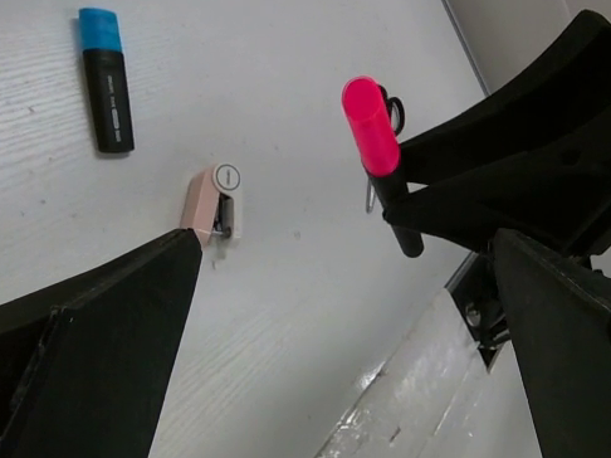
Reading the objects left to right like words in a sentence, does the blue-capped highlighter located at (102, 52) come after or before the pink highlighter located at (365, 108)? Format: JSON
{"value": "before"}

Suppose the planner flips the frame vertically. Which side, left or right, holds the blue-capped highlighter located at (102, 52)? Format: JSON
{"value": "left"}

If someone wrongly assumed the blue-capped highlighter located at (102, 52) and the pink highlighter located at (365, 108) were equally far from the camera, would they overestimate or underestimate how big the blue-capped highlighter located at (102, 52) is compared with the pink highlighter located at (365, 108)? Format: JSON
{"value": "underestimate"}

